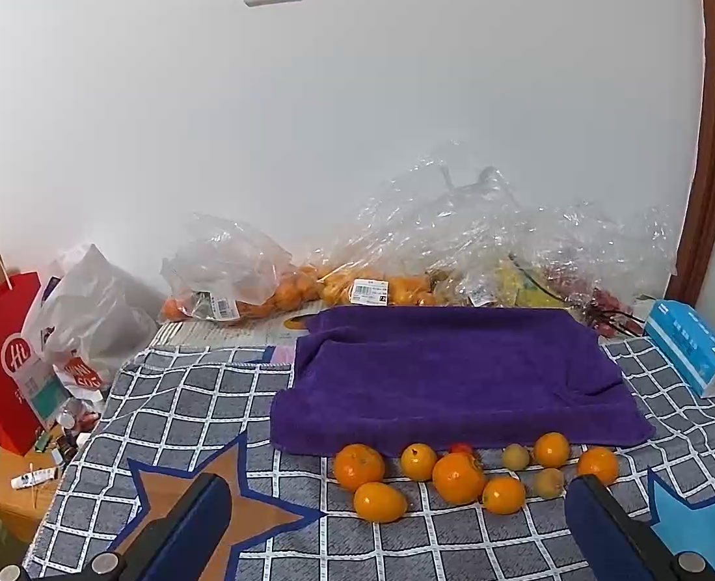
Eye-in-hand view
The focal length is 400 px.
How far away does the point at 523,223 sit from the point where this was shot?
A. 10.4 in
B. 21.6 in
B.
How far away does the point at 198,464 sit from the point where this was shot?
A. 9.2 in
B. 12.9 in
B.
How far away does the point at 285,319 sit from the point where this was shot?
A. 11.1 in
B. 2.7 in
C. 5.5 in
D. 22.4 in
D.
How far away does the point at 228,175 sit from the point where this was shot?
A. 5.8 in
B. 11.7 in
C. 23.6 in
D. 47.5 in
C.
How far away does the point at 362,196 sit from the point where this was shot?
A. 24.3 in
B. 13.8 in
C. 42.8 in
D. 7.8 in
A.
